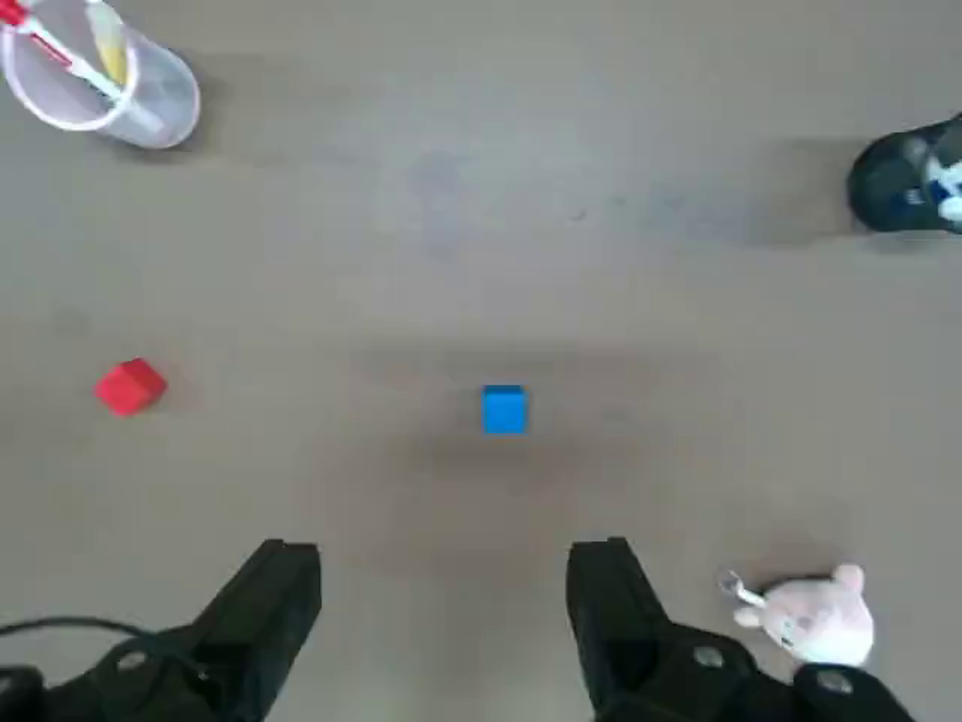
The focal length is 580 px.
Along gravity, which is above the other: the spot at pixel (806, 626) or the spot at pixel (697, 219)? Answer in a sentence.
It's the spot at pixel (806, 626).
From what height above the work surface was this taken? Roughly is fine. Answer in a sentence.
It's 51 cm up.
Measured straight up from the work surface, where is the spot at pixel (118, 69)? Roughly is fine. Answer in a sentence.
Its height is 8 cm.
